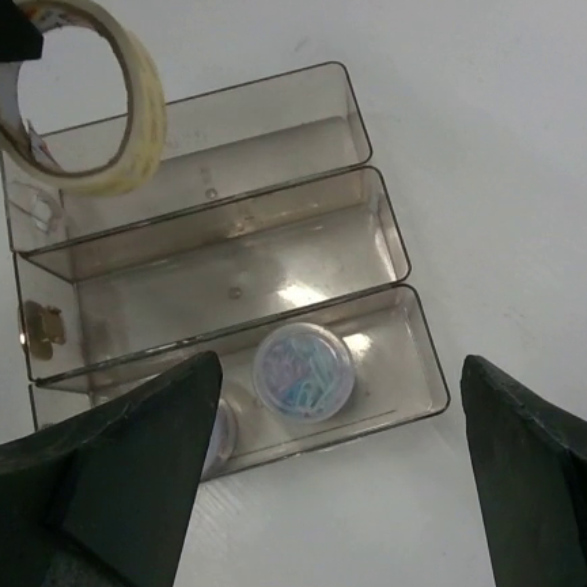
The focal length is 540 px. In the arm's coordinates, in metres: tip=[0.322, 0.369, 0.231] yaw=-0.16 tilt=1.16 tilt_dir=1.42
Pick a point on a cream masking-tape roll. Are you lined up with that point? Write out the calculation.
Cream masking-tape roll: pixel (52, 10)
Spot straight below the gripper: (363, 419)
Gap right in the image ≈ -0.125 m
Gap up in the image ≈ 0.156 m
Image right, in the arm's axes = (cos(yaw), sin(yaw)) = (cos(-0.16), sin(-0.16)) = (0.987, -0.159)
Image up, in the arm's axes = (-sin(yaw), cos(yaw)) = (0.159, 0.987)
Move = gap right × image right + gap up × image up = -0.125 × (0.987, -0.159) + 0.156 × (0.159, 0.987) = (-0.099, 0.174) m
Target = tip + move = (0.322, 0.369) + (-0.099, 0.174) = (0.223, 0.543) m
Length of the move = √((-0.099)² + 0.174²) = 0.200 m
Lined up (within 0.02 m)? 0.200 ≥ 0.02, so no
